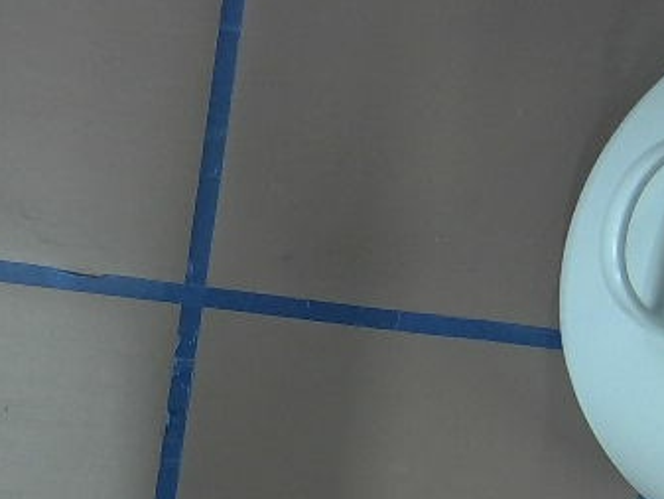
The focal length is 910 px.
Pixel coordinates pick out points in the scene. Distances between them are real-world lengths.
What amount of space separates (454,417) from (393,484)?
4.4 cm

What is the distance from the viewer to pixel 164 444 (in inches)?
16.65

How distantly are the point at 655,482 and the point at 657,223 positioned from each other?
0.101m

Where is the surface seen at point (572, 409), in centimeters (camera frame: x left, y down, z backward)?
(-11.7, 7.8, -45.4)

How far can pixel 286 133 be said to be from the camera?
0.416 m

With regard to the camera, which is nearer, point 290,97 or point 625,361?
point 625,361

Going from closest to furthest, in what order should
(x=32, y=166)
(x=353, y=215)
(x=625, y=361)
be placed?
(x=625, y=361), (x=32, y=166), (x=353, y=215)

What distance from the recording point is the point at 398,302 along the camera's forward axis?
43.4 centimetres

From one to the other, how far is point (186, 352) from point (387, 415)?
0.333 ft

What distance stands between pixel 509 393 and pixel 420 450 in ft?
0.168

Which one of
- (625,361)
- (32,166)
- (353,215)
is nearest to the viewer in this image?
(625,361)

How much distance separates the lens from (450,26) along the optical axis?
0.423 meters

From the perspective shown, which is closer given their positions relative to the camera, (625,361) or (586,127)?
(625,361)

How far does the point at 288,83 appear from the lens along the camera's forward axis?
414mm

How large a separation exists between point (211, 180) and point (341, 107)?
6.8cm

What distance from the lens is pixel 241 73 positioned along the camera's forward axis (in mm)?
410

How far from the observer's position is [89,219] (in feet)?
1.331

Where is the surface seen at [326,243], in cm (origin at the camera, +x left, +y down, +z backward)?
(0.3, -0.3, -42.5)

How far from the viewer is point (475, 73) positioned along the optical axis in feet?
1.402

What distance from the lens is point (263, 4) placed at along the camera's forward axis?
0.408 m

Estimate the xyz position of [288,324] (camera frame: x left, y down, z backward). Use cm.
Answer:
(2.0, 3.5, -42.6)

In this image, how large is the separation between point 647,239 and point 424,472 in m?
0.168

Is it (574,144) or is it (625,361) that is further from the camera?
(574,144)
